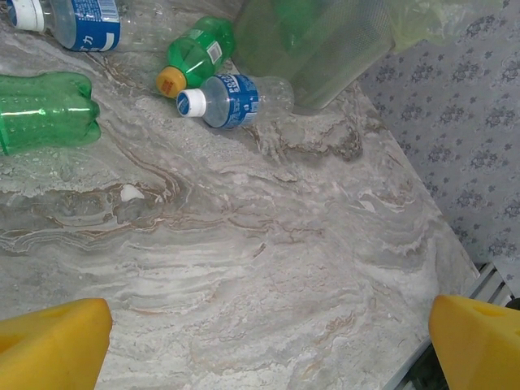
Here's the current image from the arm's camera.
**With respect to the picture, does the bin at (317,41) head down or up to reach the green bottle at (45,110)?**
down

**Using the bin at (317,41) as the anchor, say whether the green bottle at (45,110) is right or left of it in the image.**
left

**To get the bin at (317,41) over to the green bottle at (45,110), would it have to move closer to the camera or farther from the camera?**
closer

